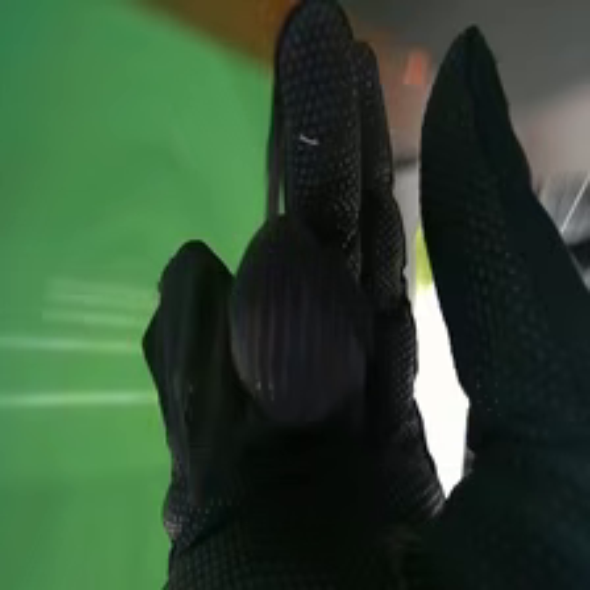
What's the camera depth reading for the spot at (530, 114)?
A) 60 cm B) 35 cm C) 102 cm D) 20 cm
B
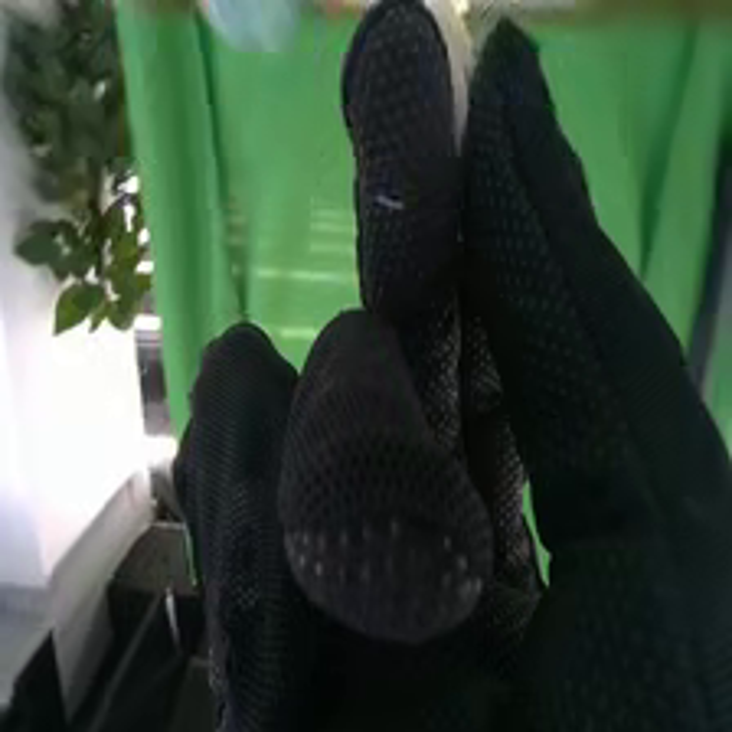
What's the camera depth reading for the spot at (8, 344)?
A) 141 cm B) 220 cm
B
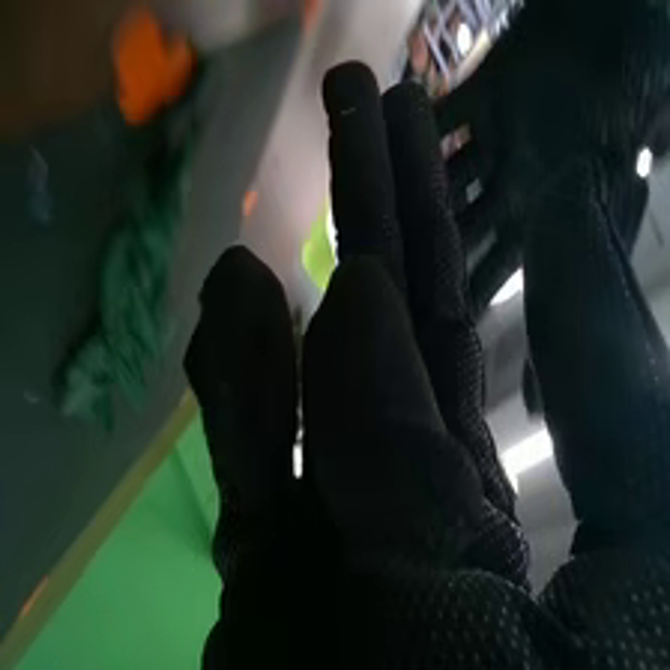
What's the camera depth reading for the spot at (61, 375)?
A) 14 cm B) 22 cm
A
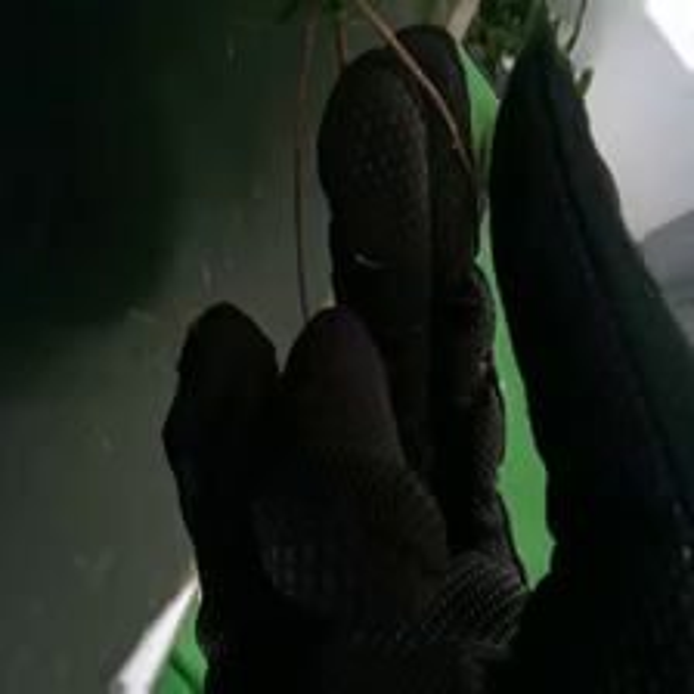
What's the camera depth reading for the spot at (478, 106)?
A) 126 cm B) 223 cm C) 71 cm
A
